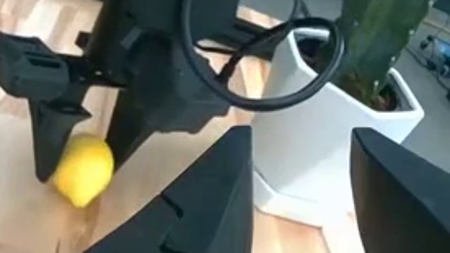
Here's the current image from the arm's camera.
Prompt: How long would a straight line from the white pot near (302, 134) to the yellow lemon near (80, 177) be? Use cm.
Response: My estimate is 18cm.

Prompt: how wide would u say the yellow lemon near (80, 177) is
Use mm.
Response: 35mm, roughly.

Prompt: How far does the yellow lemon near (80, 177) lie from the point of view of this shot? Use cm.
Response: The camera is 36cm from the yellow lemon near (80, 177).

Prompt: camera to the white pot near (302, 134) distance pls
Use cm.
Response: Roughly 45cm from the viewpoint.

